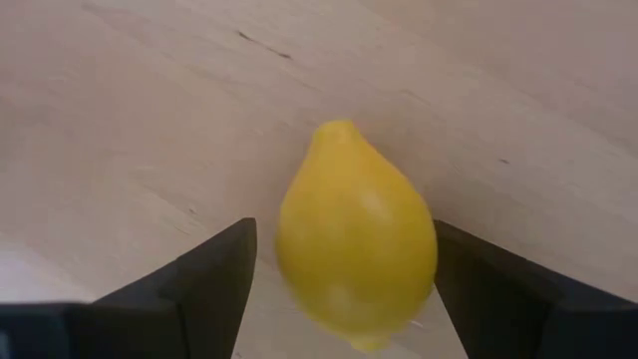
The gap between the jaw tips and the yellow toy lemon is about 3.3 centimeters.
